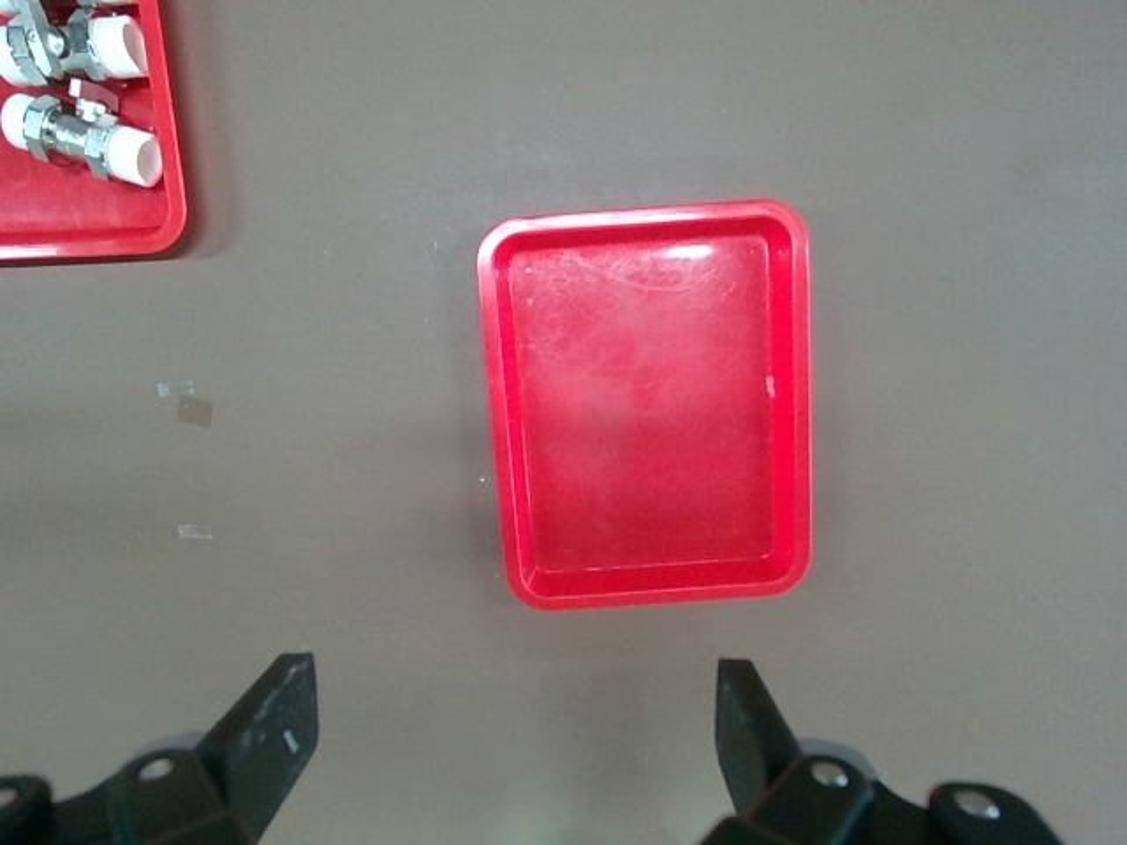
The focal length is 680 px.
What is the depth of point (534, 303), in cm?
57.5
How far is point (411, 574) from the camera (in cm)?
62.3
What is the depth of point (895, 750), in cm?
65.2
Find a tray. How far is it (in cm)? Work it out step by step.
Position in the image: (647, 333)
Opposite edges: (639, 209), (666, 601)
Span in pixels = √((666 − 639)² + (601 − 209)²) = 393 px
Actual span ≈ 33.3 cm
Depth = focal length × actual span / span in pixels = 680 × 33.3 / 393 = 57.6 cm
